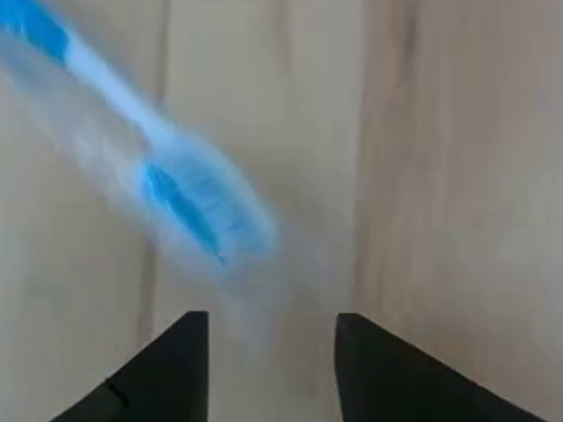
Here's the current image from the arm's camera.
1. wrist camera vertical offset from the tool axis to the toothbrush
up: 21 millimetres
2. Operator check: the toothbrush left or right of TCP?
left
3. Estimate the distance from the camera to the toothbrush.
126 millimetres
